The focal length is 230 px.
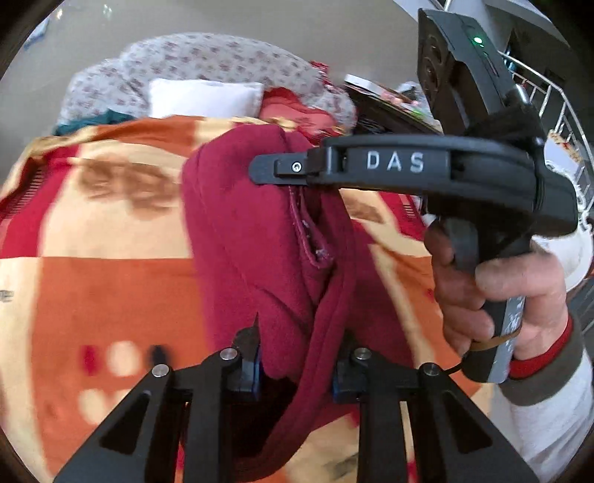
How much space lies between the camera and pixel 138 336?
183 millimetres

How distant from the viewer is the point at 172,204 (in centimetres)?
26.6

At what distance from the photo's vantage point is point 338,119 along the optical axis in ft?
3.187

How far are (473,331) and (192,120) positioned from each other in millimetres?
579

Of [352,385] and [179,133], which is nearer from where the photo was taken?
[352,385]

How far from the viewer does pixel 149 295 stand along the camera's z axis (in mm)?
211

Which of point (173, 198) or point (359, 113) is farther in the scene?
point (359, 113)

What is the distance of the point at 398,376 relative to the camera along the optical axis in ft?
0.215

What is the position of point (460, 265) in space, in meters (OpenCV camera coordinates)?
(0.073, 0.006, 0.082)

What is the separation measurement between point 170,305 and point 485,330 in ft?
0.884

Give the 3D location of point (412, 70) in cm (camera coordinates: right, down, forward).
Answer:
(91.8, -142.0, 119.8)

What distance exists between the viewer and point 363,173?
0.065 m

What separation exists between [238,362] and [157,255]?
0.210 m

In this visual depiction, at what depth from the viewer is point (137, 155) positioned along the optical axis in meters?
0.306

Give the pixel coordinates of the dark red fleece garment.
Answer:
[259,230]

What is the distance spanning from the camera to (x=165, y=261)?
232 millimetres

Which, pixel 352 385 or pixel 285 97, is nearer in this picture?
pixel 352 385

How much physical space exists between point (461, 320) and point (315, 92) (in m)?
1.091
